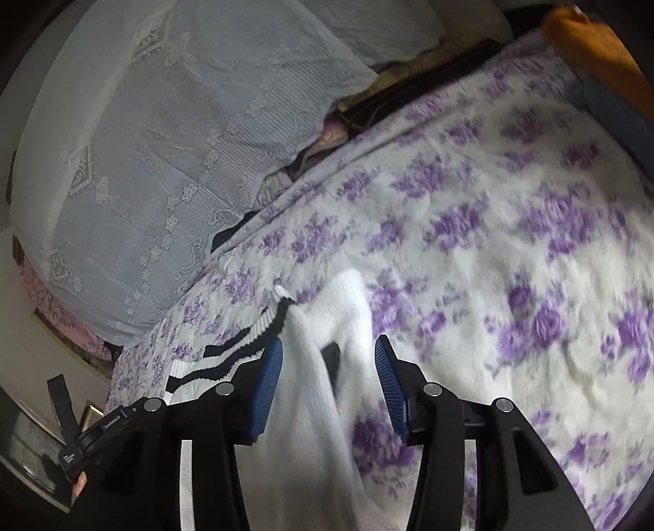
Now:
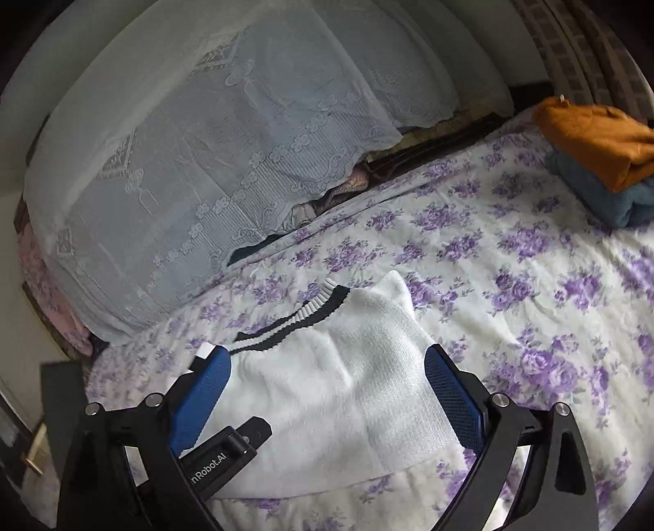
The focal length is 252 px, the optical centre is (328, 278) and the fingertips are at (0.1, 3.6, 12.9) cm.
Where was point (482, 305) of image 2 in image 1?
[481, 346]
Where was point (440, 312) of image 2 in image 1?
[415, 350]
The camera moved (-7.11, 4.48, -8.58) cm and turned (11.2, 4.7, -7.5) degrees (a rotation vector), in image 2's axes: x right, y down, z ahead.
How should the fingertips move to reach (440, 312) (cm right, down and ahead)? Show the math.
Match in image 1: (415, 350)
Lens distortion: small
Without the rotation = (415, 350) rotated by (-11.2, -4.7, 7.5) degrees = (385, 415)
Shift in y = 415 − 312 = 103 px
Pixels from centre = 415 − 278 = 137 px
Depth = (focal length × move down − pixels from centre × move ahead) / shift = (252 × 4.48 − 137 × (-8.58)) / 103 = (1128.96 − (-1175.46)) / 103 = 2304.42 / 103 = 22.4 cm
Right of the camera ≈ 10.8 cm
Down from the camera ≈ 3.3 cm
From the fingertips = (right, down, depth) − fingertips = (10.8, 3.3, 22.4) − (0.1, 3.6, 12.9) = (10.7, -0.3, 9.5) cm
If I closed now, would that point be between the fingertips? no
